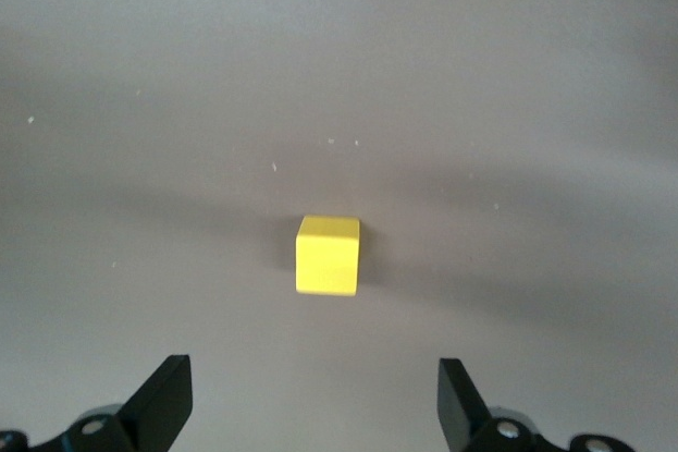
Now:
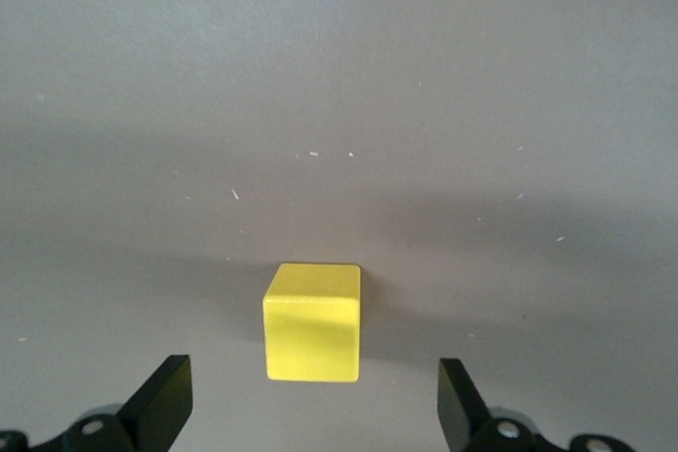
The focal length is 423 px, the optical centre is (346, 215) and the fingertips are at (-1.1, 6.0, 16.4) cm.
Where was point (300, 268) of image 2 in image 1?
[318, 218]
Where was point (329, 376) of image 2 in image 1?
[336, 290]
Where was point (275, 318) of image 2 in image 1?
[304, 250]
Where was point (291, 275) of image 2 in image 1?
[312, 222]
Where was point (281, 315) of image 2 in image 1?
[307, 248]
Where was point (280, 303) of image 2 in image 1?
[307, 240]
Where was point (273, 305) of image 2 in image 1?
[302, 241]
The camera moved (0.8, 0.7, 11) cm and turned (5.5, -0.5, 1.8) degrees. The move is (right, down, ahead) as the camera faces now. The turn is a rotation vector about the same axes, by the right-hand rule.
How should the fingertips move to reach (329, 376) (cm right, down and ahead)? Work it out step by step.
Same point in image 1: (336, 290)
Lens distortion: small
With the camera's turn undone = (336, 290) rotated by (-5.5, 0.5, -1.8) degrees = (343, 333)
Shift in y = 333 - 376 = -43 px
Pixels from centre = 333 - 215 = 118 px
Depth = (focal length * move down - pixels from centre * move ahead) / shift = (423 * 0.7 - 118 * 11) / (-43) = (296.1 - 1298) / (-43) = -1001.9 / (-43) = 23.3 cm
Right of the camera = (x - centre x) * depth / focal length = (329 - 346) * 23.3 / 423 = -0.9 cm
Down from the camera = (y - centre y) * depth / focal length = (376 - 215) * 23.3 / 423 = 8.9 cm
Offset = (right, down, depth) - fingertips = (-0.9, 8.9, 23.3) - (-1.1, 6.0, 16.4) = (0.2, 2.9, 6.9) cm
Between the fingers? no
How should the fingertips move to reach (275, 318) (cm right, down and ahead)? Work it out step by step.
Same point in image 1: (304, 250)
Lens distortion: small
With the camera's turn undone = (304, 250) rotated by (-5.5, 0.5, -1.8) degrees = (309, 293)
Shift in x = 309 - 275 = 34 px
Pixels from centre = 309 - 346 = -37 px
Depth = (focal length * move right - pixels from centre * move ahead) / shift = (423 * 0.8 - (-37) * 11) / 34 = (338.4 - (-407)) / 34 = 745.4 / 34 = 21.9 cm
Right of the camera = (x - centre x) * depth / focal length = (275 - 346) * 21.9 / 423 = -3.7 cm
Down from the camera = (y - centre y) * depth / focal length = (318 - 215) * 21.9 / 423 = 5.3 cm
Offset = (right, down, depth) - fingertips = (-3.7, 5.3, 21.9) - (-1.1, 6.0, 16.4) = (-2.6, -0.7, 5.5) cm
Between the fingers? no
